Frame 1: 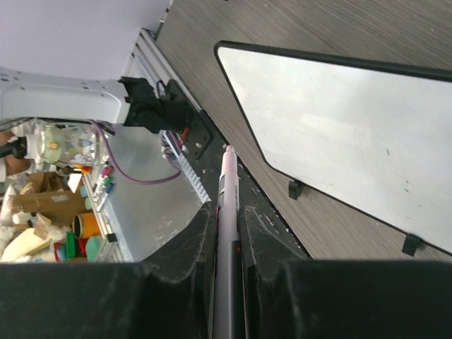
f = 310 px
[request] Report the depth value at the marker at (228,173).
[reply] 0.156 metres
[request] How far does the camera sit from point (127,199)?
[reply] 0.857 metres
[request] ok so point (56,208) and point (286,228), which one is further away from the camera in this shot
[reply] point (56,208)
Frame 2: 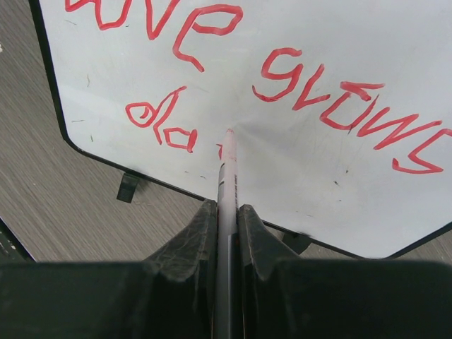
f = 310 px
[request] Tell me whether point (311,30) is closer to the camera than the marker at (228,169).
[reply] yes
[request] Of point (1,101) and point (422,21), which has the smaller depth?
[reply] point (422,21)
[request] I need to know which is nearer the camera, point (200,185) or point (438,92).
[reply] point (438,92)
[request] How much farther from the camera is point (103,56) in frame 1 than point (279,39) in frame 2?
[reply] 0.651 metres
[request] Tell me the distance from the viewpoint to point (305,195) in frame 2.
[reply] 0.226 metres
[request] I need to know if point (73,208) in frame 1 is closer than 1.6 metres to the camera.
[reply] no
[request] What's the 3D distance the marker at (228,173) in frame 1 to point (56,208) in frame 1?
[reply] 3.233 metres
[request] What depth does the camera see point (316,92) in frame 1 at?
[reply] 0.258 metres
